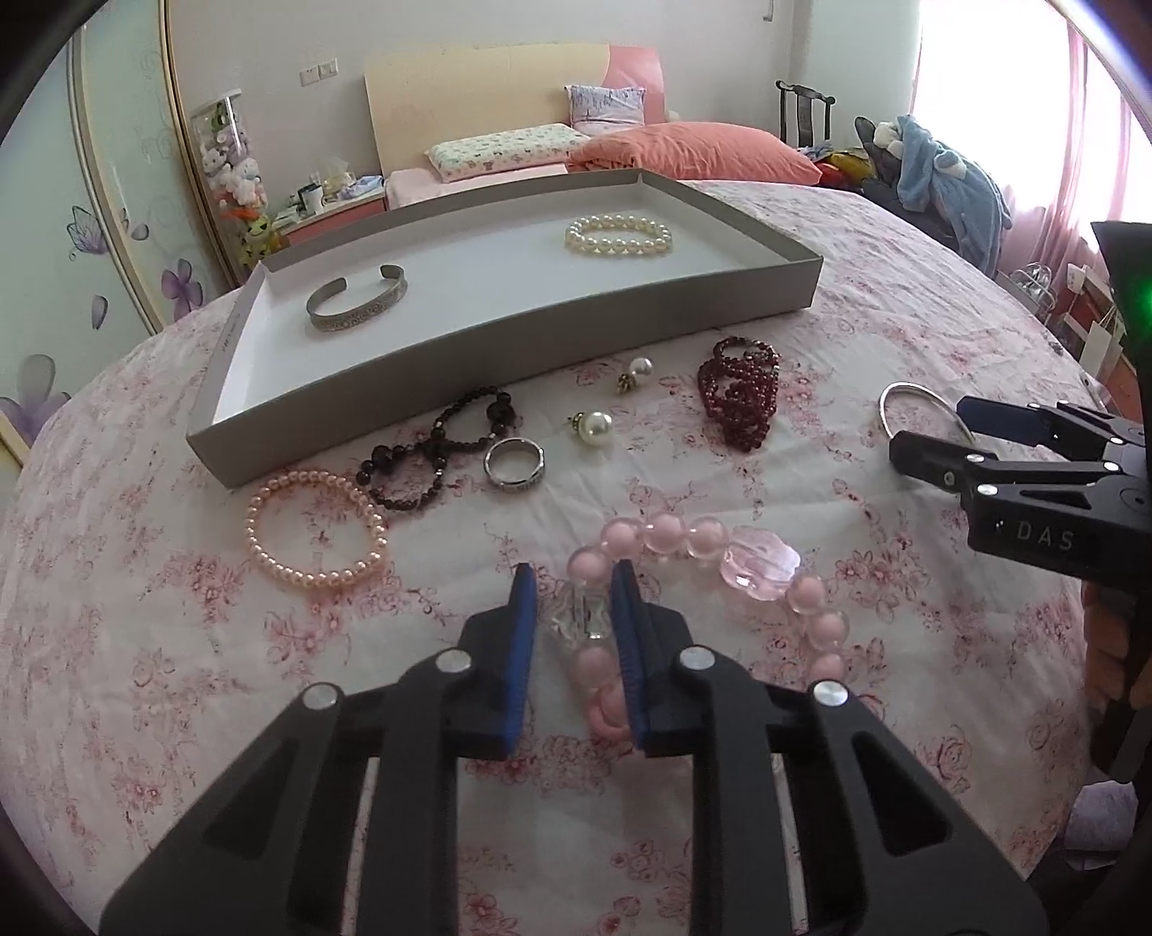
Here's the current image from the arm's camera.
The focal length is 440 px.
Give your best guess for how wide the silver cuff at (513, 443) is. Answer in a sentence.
The silver cuff at (513, 443) is roughly 22 mm across.
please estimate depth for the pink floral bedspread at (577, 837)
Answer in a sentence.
The camera's distance to the pink floral bedspread at (577, 837) comes out to 84 mm.
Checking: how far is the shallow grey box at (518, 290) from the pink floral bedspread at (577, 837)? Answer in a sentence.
The direct distance between the shallow grey box at (518, 290) and the pink floral bedspread at (577, 837) works out to 249 mm.
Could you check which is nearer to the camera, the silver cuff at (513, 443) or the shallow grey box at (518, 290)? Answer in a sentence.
Of the silver cuff at (513, 443) and the shallow grey box at (518, 290), the shallower in depth is the silver cuff.
